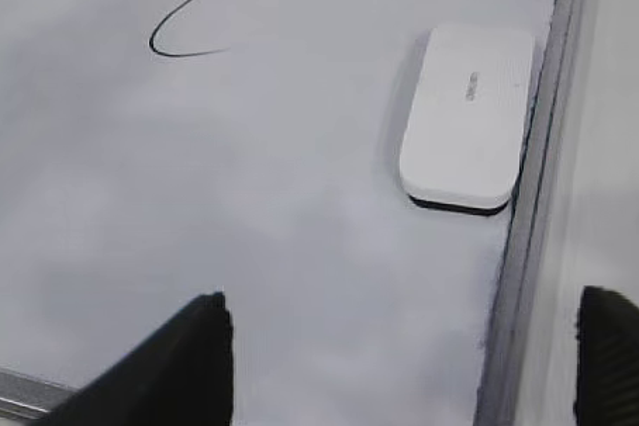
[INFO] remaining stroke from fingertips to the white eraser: 0.24m
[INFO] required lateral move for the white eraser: Right
